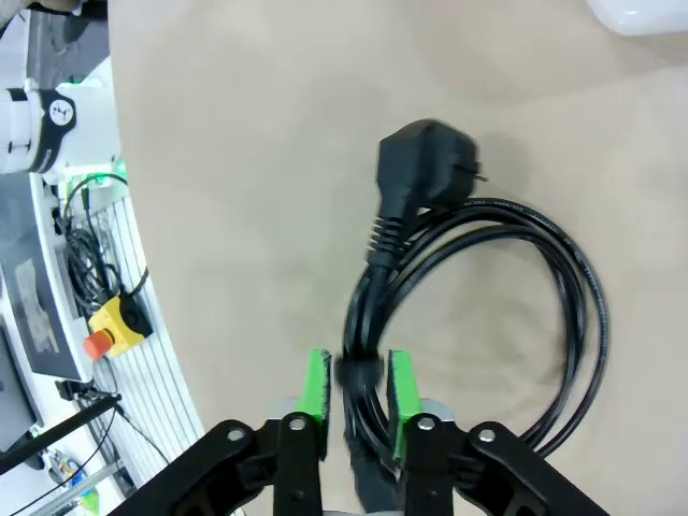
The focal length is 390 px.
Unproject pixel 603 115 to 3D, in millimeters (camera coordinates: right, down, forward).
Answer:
(143, -85, 170)

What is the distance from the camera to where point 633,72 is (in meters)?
0.156

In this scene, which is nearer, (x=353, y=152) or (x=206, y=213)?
(x=353, y=152)

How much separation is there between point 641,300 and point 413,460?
187 millimetres

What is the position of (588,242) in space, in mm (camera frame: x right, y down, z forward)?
(136, -15, 189)

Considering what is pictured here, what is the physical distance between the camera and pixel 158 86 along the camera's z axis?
10.97 inches

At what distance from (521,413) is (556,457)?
48 millimetres

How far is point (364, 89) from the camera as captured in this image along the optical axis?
0.219m

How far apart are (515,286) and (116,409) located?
78.5cm

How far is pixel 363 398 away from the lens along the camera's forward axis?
0.138m

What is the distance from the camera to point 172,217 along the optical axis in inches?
11.71

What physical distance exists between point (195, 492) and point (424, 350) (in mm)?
184

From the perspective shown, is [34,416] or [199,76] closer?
[199,76]

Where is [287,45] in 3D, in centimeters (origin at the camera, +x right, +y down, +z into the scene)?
(-4.0, -15.0, 23.0)

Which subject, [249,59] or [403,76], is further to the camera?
[249,59]

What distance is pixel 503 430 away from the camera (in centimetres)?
9.3

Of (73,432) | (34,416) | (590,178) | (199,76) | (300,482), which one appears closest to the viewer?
(300,482)

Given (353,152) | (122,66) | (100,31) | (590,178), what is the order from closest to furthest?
(590,178) → (353,152) → (122,66) → (100,31)

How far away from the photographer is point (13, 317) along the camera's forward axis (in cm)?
72.6

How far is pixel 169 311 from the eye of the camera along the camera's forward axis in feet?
1.055

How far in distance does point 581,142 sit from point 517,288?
9.2 cm

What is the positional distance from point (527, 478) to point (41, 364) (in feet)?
3.201

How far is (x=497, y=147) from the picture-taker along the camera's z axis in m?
0.198
